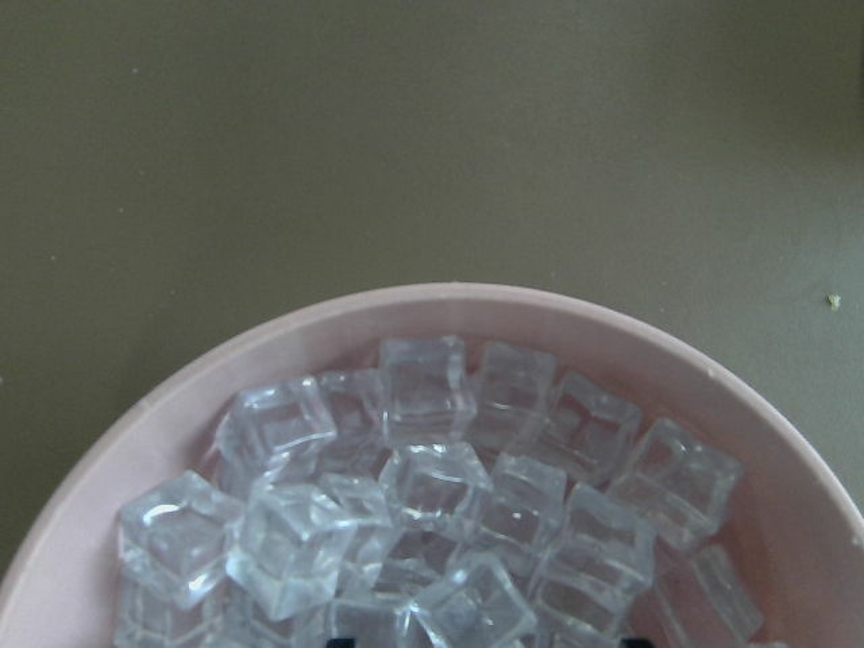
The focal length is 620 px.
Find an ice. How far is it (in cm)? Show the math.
Pixel: (178, 529)
Edge pixels: (129, 503), (224, 565)
Size in the image = sqrt((224 - 129)^2 + (565 - 503)^2) = 113 px
Real size ≈ 2.7 cm
Depth = focal length * real size / size in the image = 620 * 2.7 / 113 = 14.8 cm
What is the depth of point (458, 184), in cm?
23.9
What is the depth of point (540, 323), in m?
0.145
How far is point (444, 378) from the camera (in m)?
0.169
